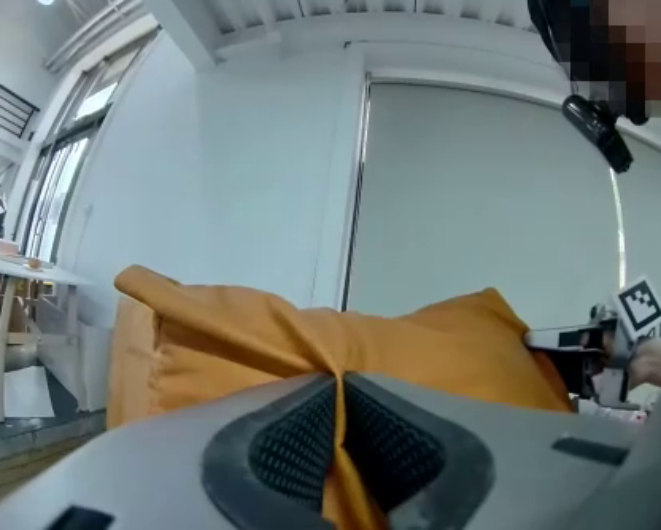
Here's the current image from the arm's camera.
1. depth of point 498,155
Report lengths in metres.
About 1.10 m.
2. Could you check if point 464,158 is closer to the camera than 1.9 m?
Yes.
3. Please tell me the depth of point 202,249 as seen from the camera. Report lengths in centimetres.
About 112 cm.
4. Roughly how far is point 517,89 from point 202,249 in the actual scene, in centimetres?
About 214 cm.
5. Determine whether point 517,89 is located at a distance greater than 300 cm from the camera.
No.
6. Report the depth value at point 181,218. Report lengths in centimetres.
About 117 cm.
